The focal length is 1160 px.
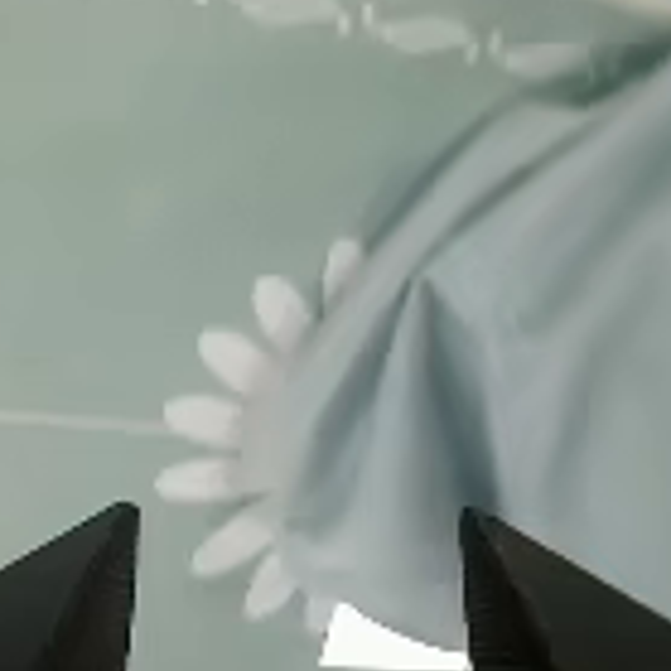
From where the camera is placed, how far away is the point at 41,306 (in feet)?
0.922

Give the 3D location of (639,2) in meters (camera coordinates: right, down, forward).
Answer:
(0.078, -0.086, 0.303)

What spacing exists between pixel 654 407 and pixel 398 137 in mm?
117

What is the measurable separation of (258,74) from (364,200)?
4.2 centimetres

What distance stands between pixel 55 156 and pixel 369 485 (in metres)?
0.124

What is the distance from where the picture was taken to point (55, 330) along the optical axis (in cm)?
28.4

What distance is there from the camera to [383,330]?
310 mm

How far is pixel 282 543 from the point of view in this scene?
1.051ft

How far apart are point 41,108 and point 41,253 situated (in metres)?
0.034

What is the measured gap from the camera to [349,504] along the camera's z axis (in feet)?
1.061

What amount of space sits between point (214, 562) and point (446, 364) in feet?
0.274

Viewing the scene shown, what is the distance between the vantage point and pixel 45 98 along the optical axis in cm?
26.7

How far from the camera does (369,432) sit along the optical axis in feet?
1.044

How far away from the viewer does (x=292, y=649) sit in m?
0.333

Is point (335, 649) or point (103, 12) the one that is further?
point (335, 649)

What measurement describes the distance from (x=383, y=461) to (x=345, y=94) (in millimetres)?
101

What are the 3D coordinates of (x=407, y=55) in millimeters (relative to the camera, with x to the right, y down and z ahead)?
(18, -69, 290)

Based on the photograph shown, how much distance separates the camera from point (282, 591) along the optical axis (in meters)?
0.325

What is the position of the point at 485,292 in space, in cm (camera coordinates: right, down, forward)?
(4.1, -1.2, 31.6)
